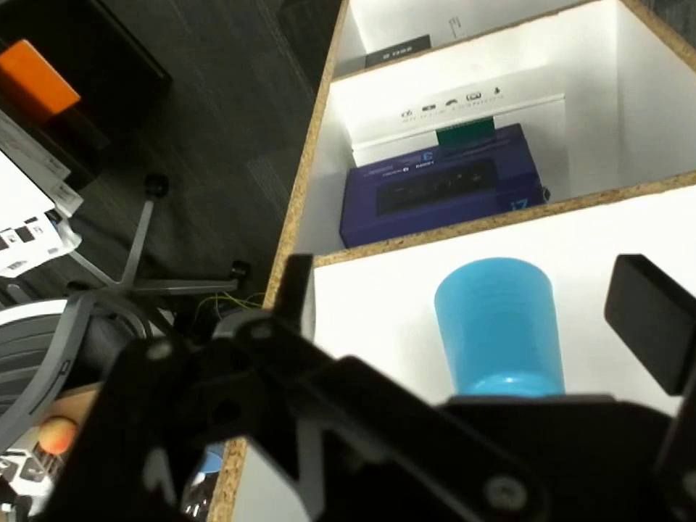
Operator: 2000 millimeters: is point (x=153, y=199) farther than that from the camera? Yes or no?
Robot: No.
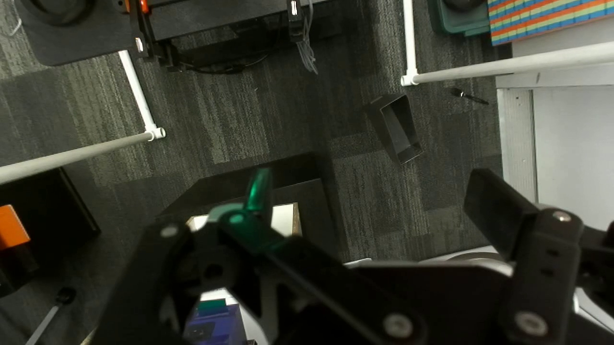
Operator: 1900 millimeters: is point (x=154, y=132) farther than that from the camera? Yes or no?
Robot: No.
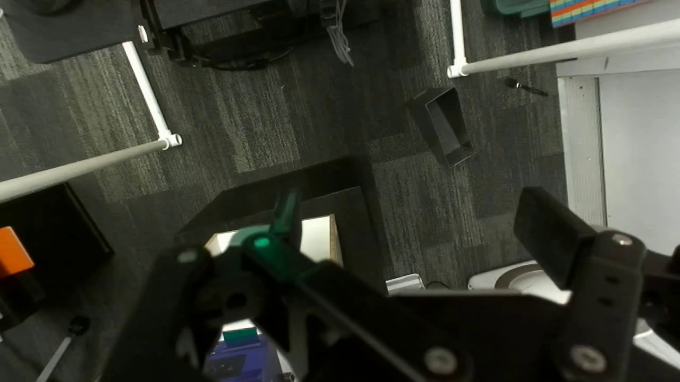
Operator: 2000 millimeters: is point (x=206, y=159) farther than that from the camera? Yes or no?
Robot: No.
